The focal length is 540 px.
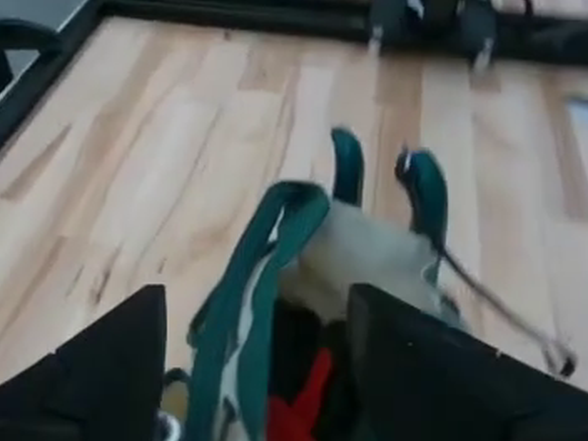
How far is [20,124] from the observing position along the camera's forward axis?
1.615 ft

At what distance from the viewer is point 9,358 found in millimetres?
339

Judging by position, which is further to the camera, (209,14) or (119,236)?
(209,14)

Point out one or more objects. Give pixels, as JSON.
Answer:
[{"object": "red glove", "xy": [299, 431]}, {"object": "green strap", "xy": [249, 298]}]

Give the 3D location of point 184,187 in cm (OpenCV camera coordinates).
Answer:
(-9.5, -2.8, 45.8)

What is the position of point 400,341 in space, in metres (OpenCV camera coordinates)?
(0.016, 0.018, 0.086)

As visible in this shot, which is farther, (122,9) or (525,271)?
(122,9)

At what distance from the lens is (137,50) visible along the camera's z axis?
1.932ft

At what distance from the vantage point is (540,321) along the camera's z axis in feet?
1.327

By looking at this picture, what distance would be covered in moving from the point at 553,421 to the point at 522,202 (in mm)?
451

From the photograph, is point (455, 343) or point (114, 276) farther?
point (114, 276)

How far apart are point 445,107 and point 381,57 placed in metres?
0.100

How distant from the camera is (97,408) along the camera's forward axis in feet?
0.195

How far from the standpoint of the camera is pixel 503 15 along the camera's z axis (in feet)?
2.068

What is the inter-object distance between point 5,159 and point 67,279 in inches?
6.12

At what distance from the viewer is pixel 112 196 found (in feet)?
1.452

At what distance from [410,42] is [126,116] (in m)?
0.311

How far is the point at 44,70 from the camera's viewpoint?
53.1 cm
